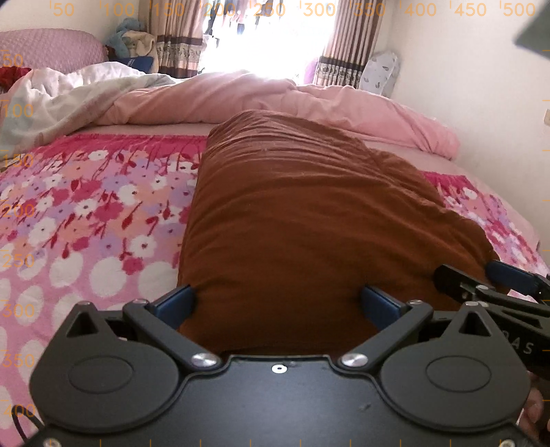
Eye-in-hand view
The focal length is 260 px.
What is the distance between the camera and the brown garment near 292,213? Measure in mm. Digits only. 158
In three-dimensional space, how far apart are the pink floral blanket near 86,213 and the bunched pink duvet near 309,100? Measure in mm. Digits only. 723
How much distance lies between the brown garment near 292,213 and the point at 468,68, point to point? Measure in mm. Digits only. 1885
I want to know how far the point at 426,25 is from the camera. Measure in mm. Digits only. 1405
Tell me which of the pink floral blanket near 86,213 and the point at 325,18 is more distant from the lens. point at 325,18
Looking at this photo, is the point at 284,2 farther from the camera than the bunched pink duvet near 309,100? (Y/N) Y.
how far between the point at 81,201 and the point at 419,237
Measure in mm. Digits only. 396
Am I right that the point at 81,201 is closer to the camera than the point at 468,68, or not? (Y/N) Y.
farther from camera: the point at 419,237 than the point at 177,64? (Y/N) N.
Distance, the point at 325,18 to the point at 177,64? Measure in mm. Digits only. 1502
